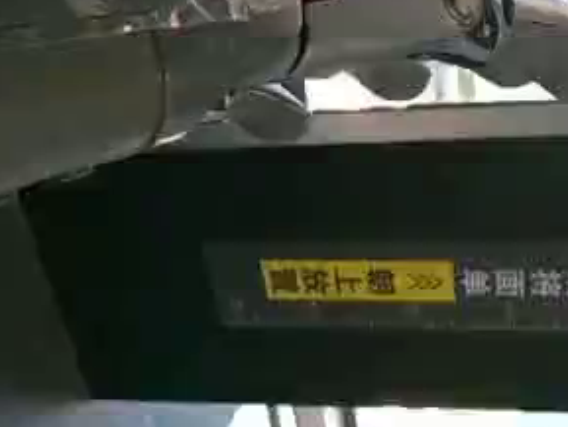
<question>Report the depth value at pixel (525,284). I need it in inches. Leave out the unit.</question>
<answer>15</answer>
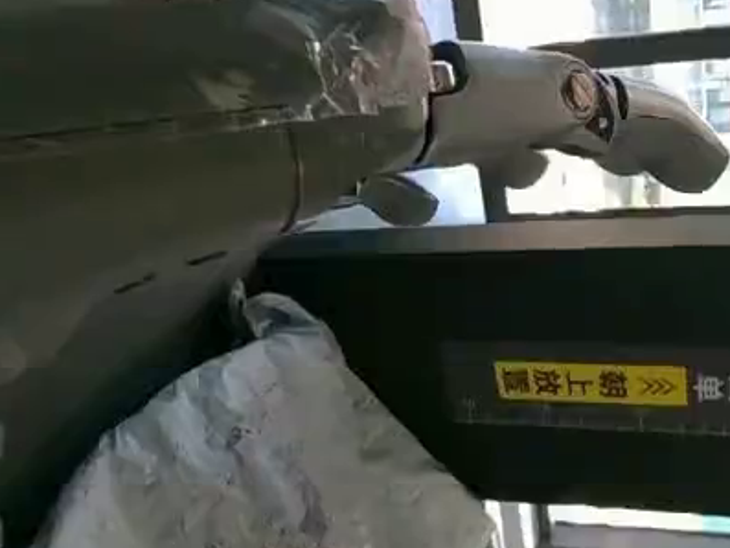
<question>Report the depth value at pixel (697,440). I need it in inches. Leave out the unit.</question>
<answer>14</answer>
